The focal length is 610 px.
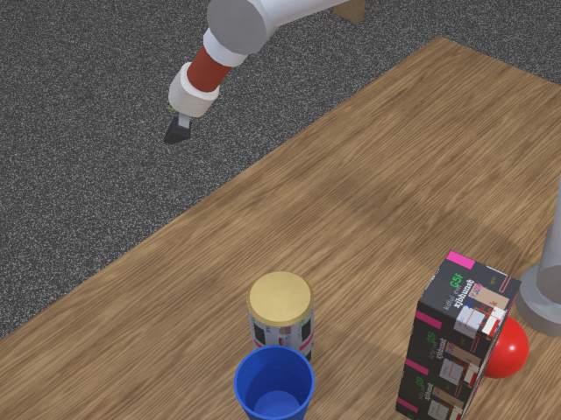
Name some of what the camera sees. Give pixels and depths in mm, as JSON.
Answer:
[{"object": "cup", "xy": [274, 383], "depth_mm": 696}, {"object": "can", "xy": [282, 312], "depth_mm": 650}, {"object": "box", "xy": [453, 338], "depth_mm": 535}]

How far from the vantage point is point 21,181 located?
2185 millimetres

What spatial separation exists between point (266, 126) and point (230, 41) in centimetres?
168.8

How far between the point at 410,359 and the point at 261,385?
18.1 cm

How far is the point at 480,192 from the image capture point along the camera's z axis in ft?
2.99

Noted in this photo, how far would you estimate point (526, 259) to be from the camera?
0.82 metres

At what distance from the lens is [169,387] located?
2.350ft

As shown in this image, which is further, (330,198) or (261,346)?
(330,198)

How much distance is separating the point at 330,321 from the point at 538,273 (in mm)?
250

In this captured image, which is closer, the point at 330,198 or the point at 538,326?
the point at 538,326

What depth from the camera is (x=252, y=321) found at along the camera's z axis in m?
0.67

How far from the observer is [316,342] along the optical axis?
0.75 metres

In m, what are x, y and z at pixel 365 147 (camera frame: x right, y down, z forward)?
(0.138, -0.101, 0.991)

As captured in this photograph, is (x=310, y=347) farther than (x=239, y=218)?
No

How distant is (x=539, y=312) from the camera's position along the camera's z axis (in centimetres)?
72.7

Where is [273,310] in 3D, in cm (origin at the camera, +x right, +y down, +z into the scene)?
(-0.7, 10.7, 65.3)

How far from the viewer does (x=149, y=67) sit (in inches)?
104.18

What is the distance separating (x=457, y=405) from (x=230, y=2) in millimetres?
462
